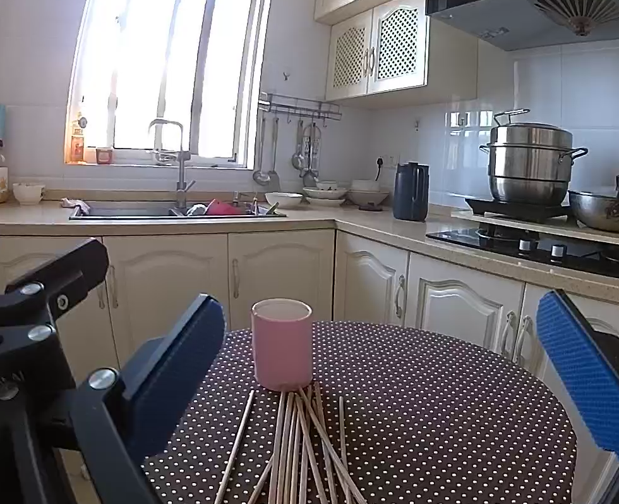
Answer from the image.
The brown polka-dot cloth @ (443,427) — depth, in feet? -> ~1.4ft
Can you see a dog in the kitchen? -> No, there isn't one.
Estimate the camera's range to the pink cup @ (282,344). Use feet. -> ~1.7ft
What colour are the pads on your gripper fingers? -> Blue.
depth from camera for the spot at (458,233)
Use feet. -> ~4.1ft
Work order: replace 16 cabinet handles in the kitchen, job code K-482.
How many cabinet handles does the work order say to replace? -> The work order says to replace 16 cabinet handles.
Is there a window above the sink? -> Yes, there is.
